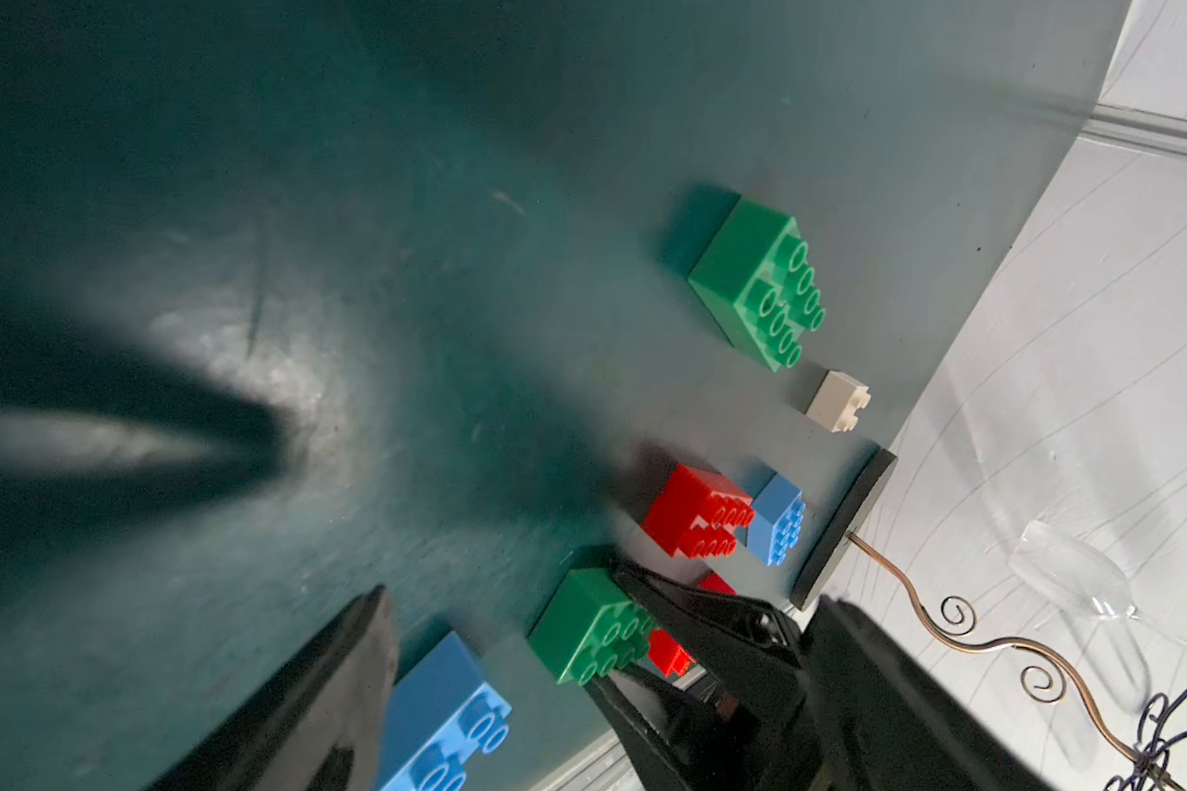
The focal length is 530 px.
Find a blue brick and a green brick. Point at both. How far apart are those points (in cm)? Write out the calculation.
Blue brick: at (777, 503), depth ≈ 33.4 cm
Green brick: at (589, 637), depth ≈ 19.6 cm
Gap across the image ≈ 11.5 cm
Depth gap = 33.4 - 19.6 = 13.8 cm
Total distance = √(gap across the image² + depth gap²) = √(11.5² + 13.8²) = 18.0 cm
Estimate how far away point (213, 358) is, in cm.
8.0
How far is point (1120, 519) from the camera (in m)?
0.605
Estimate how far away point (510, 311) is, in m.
0.118
